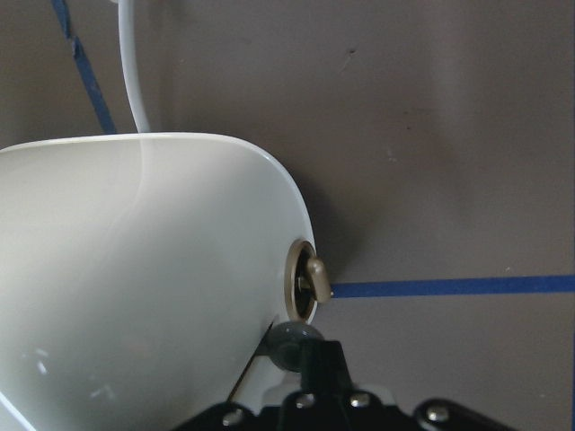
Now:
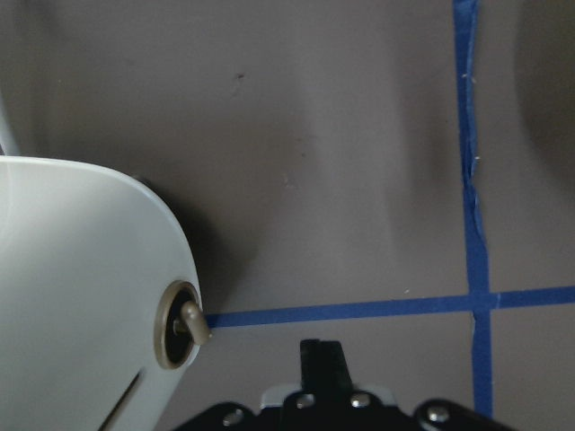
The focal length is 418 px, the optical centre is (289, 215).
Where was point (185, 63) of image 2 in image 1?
[301, 41]
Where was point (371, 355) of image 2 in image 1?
[464, 333]
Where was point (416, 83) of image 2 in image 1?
[531, 54]
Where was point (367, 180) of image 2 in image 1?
[473, 153]
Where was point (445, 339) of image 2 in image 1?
[545, 321]
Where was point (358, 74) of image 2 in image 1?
[471, 46]
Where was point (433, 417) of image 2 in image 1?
on the gripper
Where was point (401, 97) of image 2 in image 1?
[514, 68]
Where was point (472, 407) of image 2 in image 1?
[570, 395]
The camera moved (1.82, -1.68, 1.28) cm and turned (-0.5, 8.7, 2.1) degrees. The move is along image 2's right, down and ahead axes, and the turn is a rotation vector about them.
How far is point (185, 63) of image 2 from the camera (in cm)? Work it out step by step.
In image 1: (301, 41)
Lens distortion: small
Corrected for the turn = (301, 41) rotated by (0.5, -8.7, -2.1) degrees = (231, 36)
Disparity in x = 231 − 185 = 46 px
Pixels from centre = 231 − 289 = -58 px
Depth = (focal length × move right − pixels from centre × move ahead) ÷ disparity = (418 × 1.82 − (-58) × 1.28) ÷ 46 = (760.76 − (-74.24)) ÷ 46 = 835 ÷ 46 = 18.2 cm
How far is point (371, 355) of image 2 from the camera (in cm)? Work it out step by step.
In image 1: (464, 333)
Lens distortion: small
Corrected for the turn = (464, 333) rotated by (0.5, -8.7, -2.1) degrees = (397, 318)
Disparity in y = 318 − 355 = -37 px
Pixels from centre = 318 − 215 = 103 px
Depth = (focal length × move down − pixels from centre × move ahead) ÷ disparity = (418 × (-1.68) − 103 × 1.28) ÷ (-37) = (-702.24 − 131.84) ÷ (-37) = -834.08 ÷ (-37) = 22.5 cm
